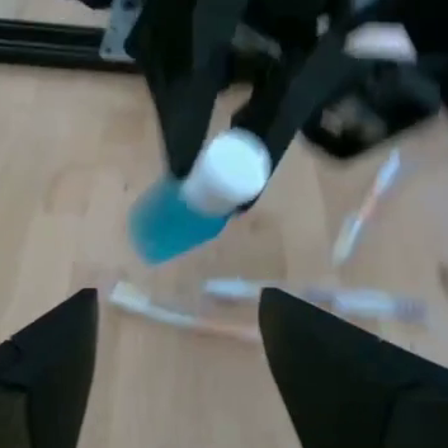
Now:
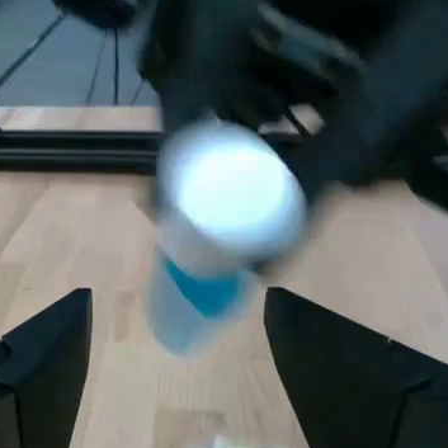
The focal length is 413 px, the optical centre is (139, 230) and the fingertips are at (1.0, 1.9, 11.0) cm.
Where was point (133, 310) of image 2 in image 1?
[60, 188]
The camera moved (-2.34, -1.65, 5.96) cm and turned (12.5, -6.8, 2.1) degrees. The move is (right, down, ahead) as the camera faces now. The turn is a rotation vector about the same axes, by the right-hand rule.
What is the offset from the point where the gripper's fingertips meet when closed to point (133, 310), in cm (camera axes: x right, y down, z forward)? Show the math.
Same point in image 1: (60, 188)
Lens distortion: small
Without the rotation = (60, 188) rotated by (-12.5, 6.8, -2.1) degrees = (110, 281)
Disparity in y = 281 − 310 = -29 px
Pixels from centre = 281 − 230 = 51 px
Depth = (focal length × move down − pixels from centre × move ahead) / disparity = (413 × (-1.65) − 51 × 5.96) / (-29) = (-681.45 − 303.96) / (-29) = -985.41 / (-29) = 34.0 cm
Right of the camera = (x − centre x) × depth / focal length = (133 − 139) × 34.0 / 413 = -0.5 cm
Down from the camera = (y − centre y) × depth / focal length = (310 − 230) × 34.0 / 413 = 6.6 cm
From the fingertips = (right, down, depth) − fingertips = (-0.5, 6.6, 34.0) − (1.0, 1.9, 11.0) = (-1.5, 4.7, 23.0) cm
Between the fingers? no
